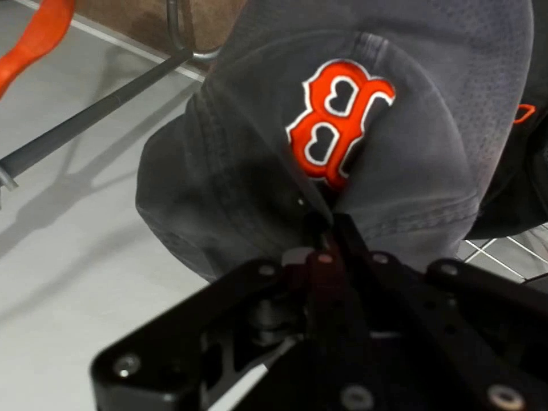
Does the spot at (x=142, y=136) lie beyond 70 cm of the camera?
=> yes
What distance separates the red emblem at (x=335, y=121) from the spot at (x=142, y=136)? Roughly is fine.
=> 87 cm
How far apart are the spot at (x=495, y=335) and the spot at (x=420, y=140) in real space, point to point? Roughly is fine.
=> 9 cm
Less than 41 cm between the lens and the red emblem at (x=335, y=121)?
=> yes
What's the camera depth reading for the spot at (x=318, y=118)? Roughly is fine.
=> 18 cm
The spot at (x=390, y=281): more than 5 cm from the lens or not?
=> yes
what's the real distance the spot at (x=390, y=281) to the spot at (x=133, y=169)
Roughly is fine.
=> 81 cm
